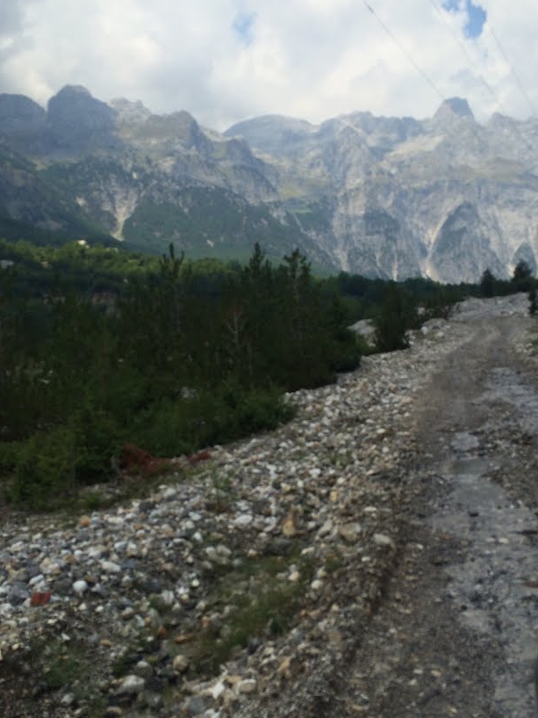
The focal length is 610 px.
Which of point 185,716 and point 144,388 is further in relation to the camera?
point 144,388

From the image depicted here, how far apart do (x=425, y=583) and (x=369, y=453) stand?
21.9 feet

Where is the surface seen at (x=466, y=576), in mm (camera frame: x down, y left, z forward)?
(2753, -2495, 7626)

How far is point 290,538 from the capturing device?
10.3 meters

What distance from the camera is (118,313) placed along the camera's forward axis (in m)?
32.9

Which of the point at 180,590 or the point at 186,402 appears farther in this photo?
the point at 186,402

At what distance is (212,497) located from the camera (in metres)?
11.7

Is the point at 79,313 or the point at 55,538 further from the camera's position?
the point at 79,313

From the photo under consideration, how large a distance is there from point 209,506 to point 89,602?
3.48 m

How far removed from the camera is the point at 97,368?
20.8 metres

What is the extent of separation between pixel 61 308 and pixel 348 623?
795 inches

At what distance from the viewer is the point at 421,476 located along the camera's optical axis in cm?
1211

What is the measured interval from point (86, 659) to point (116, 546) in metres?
2.62

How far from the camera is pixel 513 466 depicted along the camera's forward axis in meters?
12.2

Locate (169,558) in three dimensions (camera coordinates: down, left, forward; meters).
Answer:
(3.08, 1.53, 9.40)

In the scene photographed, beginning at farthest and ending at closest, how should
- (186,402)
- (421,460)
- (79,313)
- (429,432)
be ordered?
(79,313), (186,402), (429,432), (421,460)

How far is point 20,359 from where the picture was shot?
20.7 meters

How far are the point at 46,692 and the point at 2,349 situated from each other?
1542 centimetres

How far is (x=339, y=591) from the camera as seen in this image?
7.46 metres

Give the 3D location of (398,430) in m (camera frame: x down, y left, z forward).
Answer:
(1.90, -3.46, 16.22)

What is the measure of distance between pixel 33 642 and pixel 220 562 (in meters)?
3.09

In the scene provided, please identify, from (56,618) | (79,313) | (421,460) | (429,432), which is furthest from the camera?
(79,313)

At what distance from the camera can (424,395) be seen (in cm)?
2146
